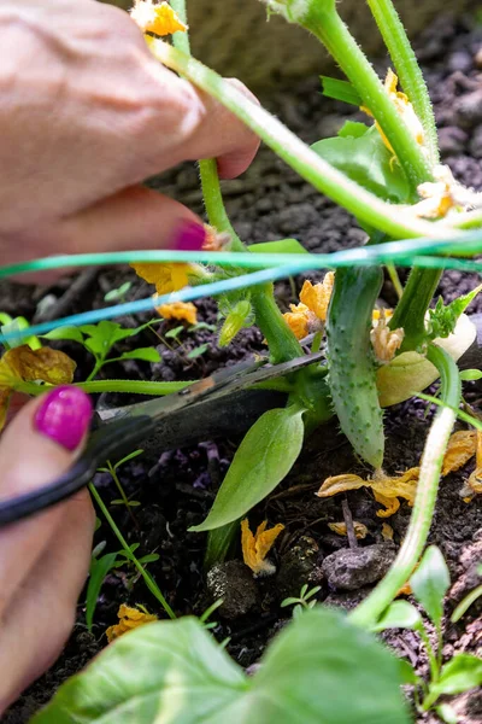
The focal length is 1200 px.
Ranking the small cucumber at pixel 356,361 and the large green leaf at pixel 219,687 by distance from the camera, which comes out farther? -> The small cucumber
What would you say the width of the wilted yellow flower at pixel 378,488 is? -> 2.0 cm
Give me the longest visible dimension of the wilted yellow flower at pixel 378,488. -> 4.2 cm
